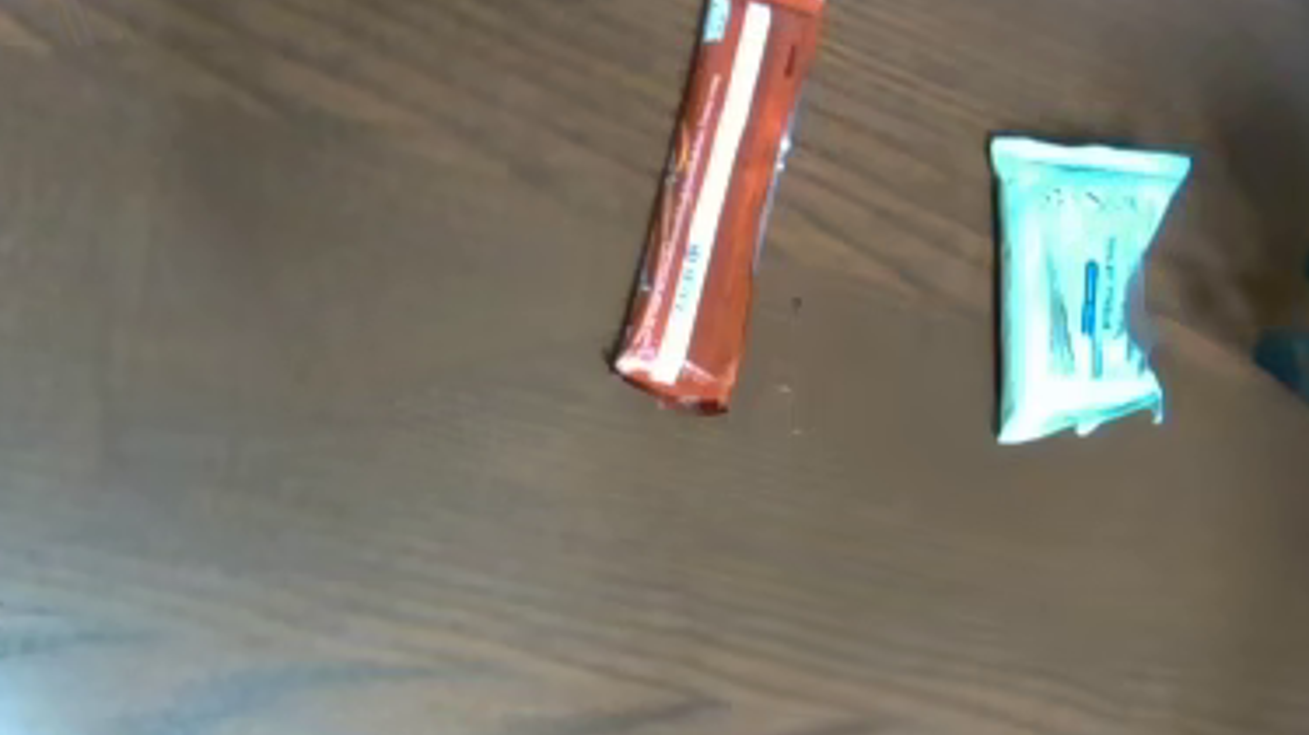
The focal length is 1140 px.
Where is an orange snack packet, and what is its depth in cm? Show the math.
Position in the image: (673, 358)
Edges: (665, 173), (770, 199)
Span in the image = √((770 − 665)² + (199 − 173)²) = 108 px
Actual span ≈ 4.5 cm
Distance from the camera = focal length × actual span / span in the image = 1140 × 4.5 / 108 = 47.5 cm
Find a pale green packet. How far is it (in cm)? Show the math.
Position in the image: (1086, 194)
Edges: (1090, 148), (1090, 432)
Span in the image = 432 − 148 = 284 px
Actual span ≈ 12.7 cm
Distance from the camera = focal length × actual span / span in the image = 1140 × 12.7 / 284 = 51.0 cm
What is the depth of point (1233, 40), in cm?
53.7
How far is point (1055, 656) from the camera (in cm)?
50.8
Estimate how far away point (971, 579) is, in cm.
49.3
